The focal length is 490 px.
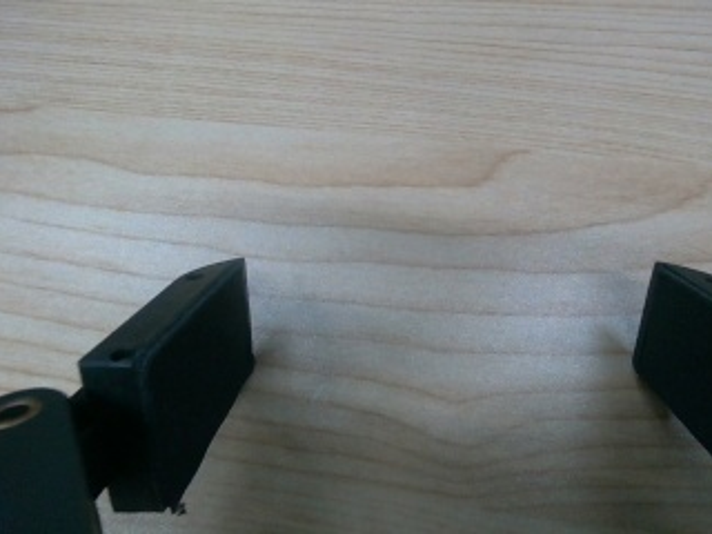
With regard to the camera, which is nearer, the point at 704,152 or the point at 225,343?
the point at 225,343

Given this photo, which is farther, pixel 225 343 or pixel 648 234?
pixel 648 234

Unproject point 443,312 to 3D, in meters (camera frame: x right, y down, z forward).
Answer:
(0.024, 0.013, 0.132)

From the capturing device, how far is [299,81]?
6.57 inches

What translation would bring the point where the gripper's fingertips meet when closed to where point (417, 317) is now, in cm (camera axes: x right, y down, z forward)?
(-0.1, 0.7, 2.1)

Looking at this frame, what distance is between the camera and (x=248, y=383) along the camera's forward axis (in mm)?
128

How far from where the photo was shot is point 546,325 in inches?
5.06

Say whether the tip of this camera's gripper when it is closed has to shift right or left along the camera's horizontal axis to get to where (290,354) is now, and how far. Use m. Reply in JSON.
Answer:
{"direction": "left", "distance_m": 0.035}

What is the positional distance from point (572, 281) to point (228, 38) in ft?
0.48

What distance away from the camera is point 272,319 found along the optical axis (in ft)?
0.45

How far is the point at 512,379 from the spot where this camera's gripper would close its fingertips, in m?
0.04

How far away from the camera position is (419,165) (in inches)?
5.91

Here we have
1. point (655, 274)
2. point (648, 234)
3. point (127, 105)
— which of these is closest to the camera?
point (655, 274)

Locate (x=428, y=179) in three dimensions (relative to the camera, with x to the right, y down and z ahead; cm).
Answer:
(2.3, -2.7, 14.8)

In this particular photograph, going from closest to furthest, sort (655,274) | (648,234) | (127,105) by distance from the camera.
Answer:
(655,274) → (648,234) → (127,105)

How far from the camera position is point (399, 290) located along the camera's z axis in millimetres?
136

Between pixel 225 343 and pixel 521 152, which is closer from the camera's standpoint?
pixel 225 343

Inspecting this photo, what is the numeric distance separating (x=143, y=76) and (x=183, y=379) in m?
0.14

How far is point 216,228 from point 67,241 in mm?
45

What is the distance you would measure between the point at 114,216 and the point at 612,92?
165mm

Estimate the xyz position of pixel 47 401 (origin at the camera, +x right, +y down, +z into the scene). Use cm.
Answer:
(-3.9, 1.7, 6.5)

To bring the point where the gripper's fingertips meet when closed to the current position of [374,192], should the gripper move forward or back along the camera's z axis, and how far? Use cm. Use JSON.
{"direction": "forward", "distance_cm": 3.6}

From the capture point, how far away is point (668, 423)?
117 mm

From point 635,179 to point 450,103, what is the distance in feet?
0.21

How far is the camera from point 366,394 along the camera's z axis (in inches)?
4.99

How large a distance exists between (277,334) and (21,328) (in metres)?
0.07

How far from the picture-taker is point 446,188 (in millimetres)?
146
